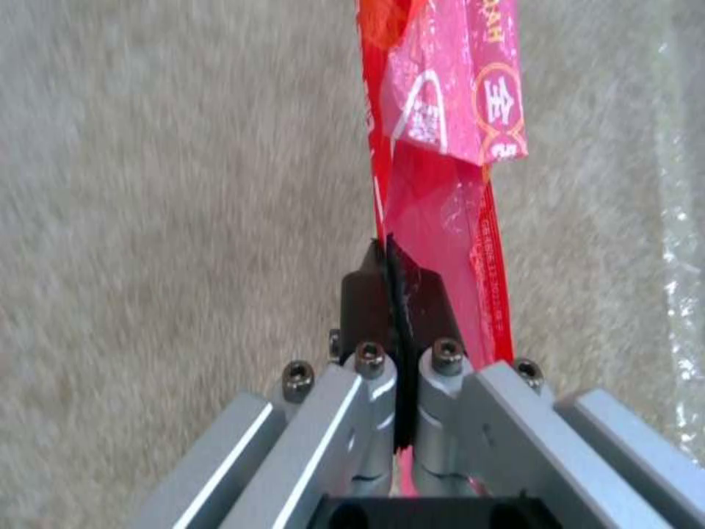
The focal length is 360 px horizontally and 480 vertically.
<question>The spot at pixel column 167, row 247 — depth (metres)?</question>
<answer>0.19 m</answer>
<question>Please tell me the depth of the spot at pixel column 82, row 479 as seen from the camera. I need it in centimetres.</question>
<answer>16 cm</answer>
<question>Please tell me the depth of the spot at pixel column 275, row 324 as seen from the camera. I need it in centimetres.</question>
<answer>20 cm</answer>
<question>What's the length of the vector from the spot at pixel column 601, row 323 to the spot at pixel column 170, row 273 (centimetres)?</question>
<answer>30 cm</answer>
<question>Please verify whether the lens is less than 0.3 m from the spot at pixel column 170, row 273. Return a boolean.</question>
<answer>true</answer>
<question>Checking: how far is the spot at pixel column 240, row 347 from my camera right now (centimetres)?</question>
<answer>19 cm</answer>
